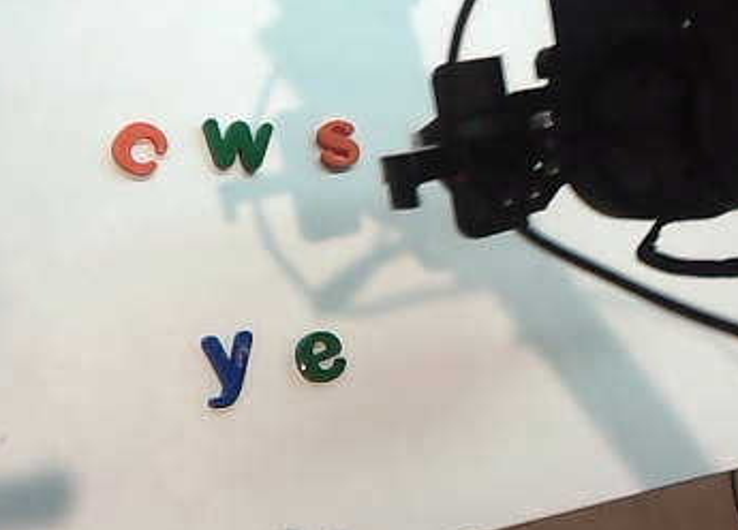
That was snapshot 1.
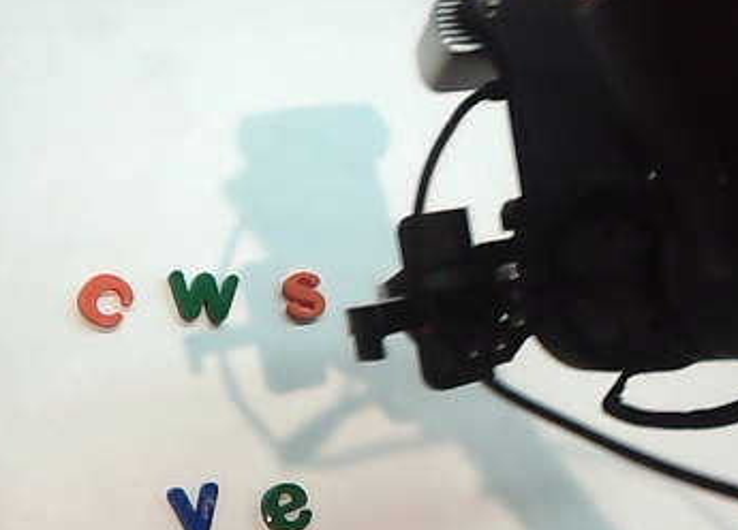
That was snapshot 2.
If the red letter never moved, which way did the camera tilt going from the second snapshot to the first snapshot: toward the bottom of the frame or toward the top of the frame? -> toward the bottom of the frame
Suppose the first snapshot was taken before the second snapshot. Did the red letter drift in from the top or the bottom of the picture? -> the top
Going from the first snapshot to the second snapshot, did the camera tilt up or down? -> up
